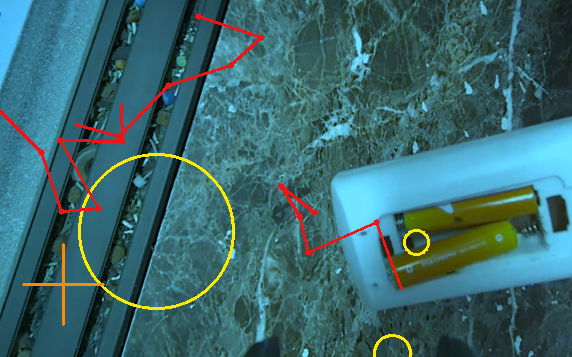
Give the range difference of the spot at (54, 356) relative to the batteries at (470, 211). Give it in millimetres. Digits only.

118

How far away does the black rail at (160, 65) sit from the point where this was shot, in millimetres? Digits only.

242

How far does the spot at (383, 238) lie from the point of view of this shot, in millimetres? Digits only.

140

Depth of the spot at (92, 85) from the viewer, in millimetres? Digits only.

239

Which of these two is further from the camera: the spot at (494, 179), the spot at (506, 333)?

spot at (506, 333)

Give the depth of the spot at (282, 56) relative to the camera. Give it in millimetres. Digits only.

248

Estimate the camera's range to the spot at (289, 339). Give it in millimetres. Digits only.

258

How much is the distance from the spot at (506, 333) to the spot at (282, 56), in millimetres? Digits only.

230

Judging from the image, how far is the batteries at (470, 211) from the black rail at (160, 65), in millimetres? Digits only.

186

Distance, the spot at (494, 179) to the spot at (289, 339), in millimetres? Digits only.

173

